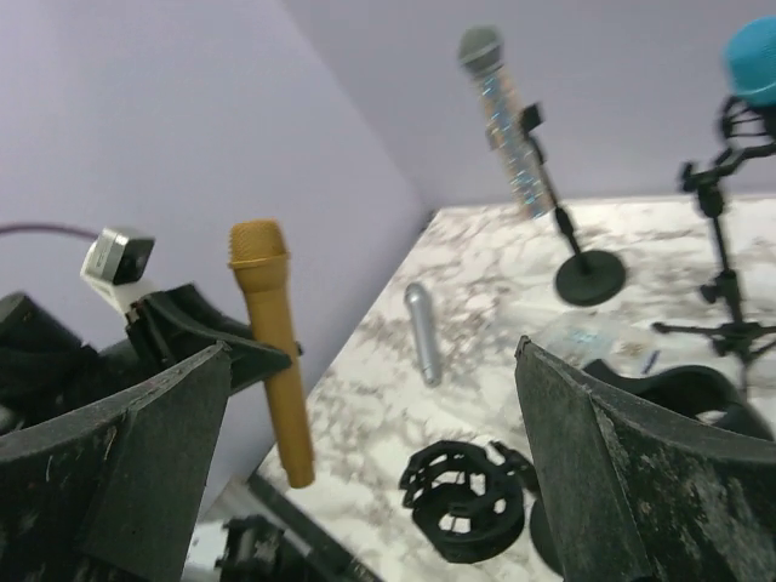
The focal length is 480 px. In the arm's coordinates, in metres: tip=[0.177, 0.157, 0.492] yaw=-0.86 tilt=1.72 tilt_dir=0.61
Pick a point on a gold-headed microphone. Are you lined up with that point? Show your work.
Gold-headed microphone: at (257, 245)
Spot straight below the gripper: below the picture
Offset right in the picture ≈ -0.124 m
Offset up in the picture ≈ 0.194 m
Picture right, in the arm's axes = (cos(yaw), sin(yaw)) = (cos(-0.86), sin(-0.86)) = (0.652, -0.758)
Picture up, in the arm's axes = (-sin(yaw), cos(yaw)) = (0.758, 0.652)
Move = offset right × picture right + offset up × picture up = -0.124 × (0.652, -0.758) + 0.194 × (0.758, 0.652) = (0.066, 0.220) m
Goal = tip + move = (0.177, 0.157) + (0.066, 0.220) = (0.243, 0.377) m
Length of the move = √(0.066² + 0.220²) = 0.230 m
Lined up (within 0.02 m)? 0.230 ≥ 0.02, so no
